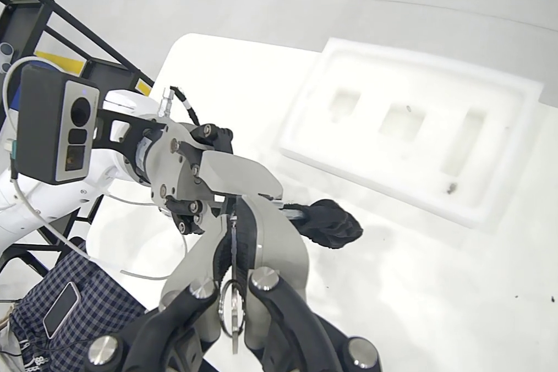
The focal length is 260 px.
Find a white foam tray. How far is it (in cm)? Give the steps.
Position in the image: (428, 131)
Edge pixels: (307, 78), (514, 159)
Size in pixels = √((514 - 307)² + (159 - 78)²) = 222 px
True size ≈ 32.1 cm
Depth = focal length · true size / size in pixels = 260 · 32.1 / 222 = 37.6 cm
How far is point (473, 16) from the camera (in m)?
0.90
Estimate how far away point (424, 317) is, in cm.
35.9
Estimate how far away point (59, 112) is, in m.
0.15
